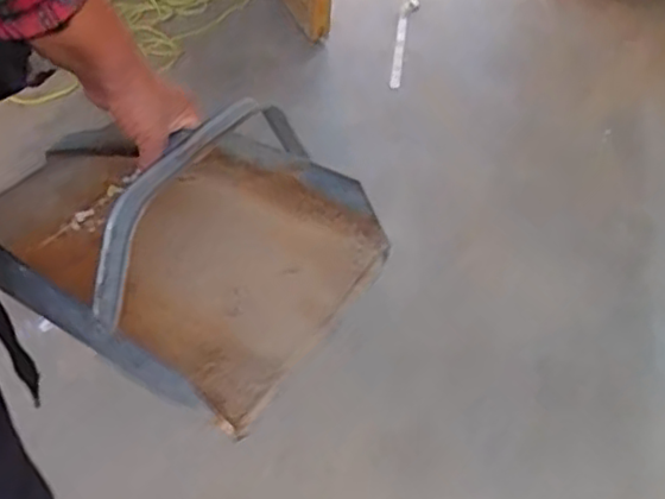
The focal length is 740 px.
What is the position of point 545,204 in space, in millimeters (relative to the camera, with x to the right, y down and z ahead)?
(469, -98, 1626)

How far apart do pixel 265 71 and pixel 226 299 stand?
133.3 cm

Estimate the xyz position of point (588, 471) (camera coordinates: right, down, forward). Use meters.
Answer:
(0.394, 0.341, 1.135)

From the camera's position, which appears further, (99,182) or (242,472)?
(242,472)

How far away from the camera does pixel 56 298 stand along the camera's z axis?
57.3 cm

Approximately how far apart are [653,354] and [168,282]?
98.6cm

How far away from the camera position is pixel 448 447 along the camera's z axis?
114.9cm

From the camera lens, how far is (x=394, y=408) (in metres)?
1.21

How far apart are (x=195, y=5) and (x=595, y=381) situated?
151.3cm

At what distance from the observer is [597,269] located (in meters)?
1.48

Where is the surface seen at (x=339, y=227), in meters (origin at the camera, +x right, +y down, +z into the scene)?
(0.006, -0.021, 0.708)

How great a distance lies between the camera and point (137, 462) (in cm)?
97.2

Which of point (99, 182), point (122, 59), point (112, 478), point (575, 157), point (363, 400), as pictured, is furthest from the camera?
point (575, 157)

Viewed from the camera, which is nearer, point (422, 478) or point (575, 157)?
point (422, 478)

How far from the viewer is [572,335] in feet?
4.50

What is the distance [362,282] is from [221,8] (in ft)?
5.32

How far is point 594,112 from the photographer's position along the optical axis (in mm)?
1771

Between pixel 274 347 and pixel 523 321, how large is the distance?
2.851 feet

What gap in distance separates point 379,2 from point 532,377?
1.24 meters

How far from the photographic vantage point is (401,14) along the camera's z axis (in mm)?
2047

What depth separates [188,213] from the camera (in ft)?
2.46

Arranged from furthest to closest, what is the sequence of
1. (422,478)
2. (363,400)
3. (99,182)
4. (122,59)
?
(363,400) > (422,478) > (99,182) > (122,59)

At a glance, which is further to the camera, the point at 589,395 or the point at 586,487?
the point at 589,395
